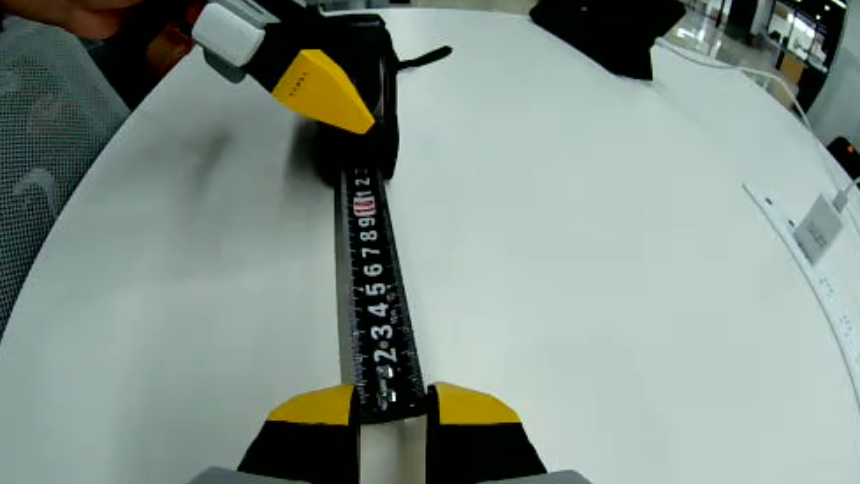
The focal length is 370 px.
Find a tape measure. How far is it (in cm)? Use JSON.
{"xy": [384, 352], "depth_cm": 11.9}
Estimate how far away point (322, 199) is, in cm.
21.1
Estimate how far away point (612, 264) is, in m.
0.179
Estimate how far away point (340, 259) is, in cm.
18.0
